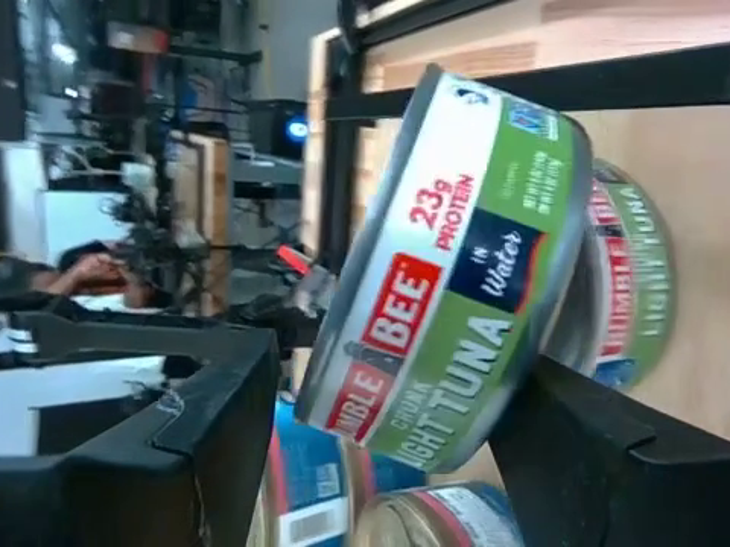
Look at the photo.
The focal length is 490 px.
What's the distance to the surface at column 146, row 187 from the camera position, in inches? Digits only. 81.6
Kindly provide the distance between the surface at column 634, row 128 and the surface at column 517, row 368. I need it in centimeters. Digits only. 10.1
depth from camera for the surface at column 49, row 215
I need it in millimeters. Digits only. 3742
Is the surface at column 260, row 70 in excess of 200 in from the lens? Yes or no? no
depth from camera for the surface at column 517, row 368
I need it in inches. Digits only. 3.3
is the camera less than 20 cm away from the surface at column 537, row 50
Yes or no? no
